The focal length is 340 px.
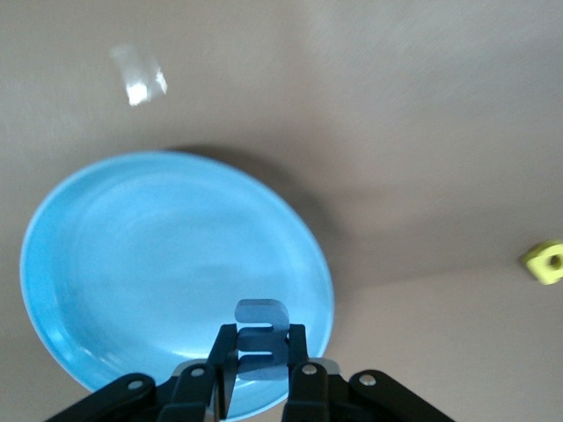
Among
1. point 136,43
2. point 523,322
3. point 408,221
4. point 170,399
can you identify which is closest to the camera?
point 170,399

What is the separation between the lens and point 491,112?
191 mm

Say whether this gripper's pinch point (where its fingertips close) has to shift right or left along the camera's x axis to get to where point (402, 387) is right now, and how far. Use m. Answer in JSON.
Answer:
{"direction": "right", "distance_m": 0.047}

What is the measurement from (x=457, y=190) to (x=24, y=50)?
26.6 centimetres

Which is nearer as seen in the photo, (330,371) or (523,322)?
(330,371)

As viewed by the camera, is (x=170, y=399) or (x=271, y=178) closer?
(x=170, y=399)

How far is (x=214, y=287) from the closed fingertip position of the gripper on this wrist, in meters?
0.08

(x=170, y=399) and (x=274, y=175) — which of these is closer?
(x=170, y=399)

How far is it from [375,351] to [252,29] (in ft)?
0.74

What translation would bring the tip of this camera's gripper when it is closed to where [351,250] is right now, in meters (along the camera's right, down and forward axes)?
(0.054, -0.039, 0.059)

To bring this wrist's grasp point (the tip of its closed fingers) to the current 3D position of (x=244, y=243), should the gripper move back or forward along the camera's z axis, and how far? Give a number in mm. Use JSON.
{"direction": "forward", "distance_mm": 54}

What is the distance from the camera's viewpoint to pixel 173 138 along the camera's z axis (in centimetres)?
20.4

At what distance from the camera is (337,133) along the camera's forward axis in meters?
0.20

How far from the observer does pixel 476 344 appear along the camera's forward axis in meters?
0.24

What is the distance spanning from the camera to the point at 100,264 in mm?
226

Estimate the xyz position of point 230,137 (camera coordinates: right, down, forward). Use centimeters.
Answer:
(-3.2, -4.6, 20.3)

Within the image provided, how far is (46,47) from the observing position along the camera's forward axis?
0.626ft

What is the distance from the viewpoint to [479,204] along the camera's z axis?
0.21m

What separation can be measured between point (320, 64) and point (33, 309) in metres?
0.23

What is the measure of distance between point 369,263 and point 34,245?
0.21 m

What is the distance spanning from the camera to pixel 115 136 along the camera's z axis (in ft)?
0.68

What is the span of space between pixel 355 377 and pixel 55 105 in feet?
0.72

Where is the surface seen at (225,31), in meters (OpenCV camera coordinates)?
(-0.032, -0.100, 0.184)

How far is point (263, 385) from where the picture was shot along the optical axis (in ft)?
0.81

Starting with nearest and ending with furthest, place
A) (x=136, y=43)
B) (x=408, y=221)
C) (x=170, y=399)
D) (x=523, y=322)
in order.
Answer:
1. (x=170, y=399)
2. (x=136, y=43)
3. (x=408, y=221)
4. (x=523, y=322)

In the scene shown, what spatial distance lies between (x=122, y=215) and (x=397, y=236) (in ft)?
0.57

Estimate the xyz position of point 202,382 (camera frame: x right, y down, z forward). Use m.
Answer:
(-0.027, 0.055, 0.111)
